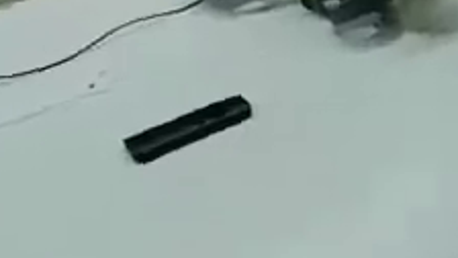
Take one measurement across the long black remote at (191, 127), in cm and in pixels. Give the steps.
Real size ~ 14.6 cm
Opposite edges: (131, 153), (248, 104)
Size in pixels = sqrt((248 - 131)**2 + (153 - 104)**2) = 127 px
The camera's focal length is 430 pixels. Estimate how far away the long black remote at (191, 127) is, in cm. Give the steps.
Distance from the camera = focal length * real size / size in pixels = 430 * 14.6 / 127 = 49.4 cm
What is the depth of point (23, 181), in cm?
41.3
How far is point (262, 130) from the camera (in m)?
0.472
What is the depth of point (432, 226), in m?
0.327
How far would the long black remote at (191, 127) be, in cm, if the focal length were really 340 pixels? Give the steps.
Distance from the camera = focal length * real size / size in pixels = 340 * 14.6 / 127 = 39.1 cm
